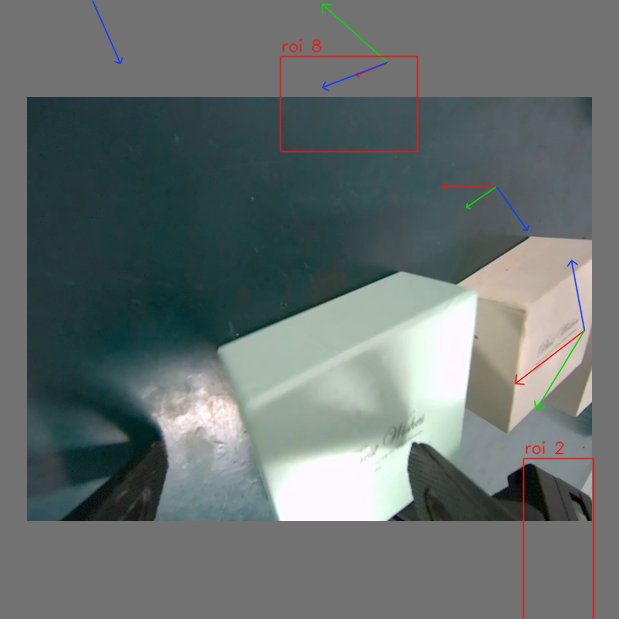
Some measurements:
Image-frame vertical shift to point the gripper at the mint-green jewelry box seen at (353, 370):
up
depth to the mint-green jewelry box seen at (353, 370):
2.9 inches
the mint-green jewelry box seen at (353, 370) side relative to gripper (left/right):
right
